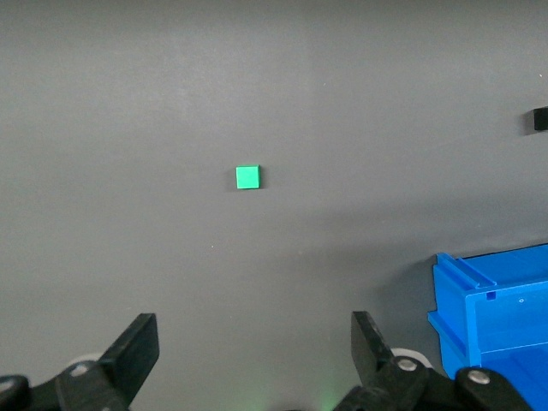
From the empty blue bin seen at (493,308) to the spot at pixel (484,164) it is 27 cm.
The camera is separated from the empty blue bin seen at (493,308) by 62 cm.
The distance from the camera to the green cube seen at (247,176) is 54 cm.
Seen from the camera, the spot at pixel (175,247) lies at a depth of 61 cm.
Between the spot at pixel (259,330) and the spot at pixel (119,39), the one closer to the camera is the spot at pixel (119,39).
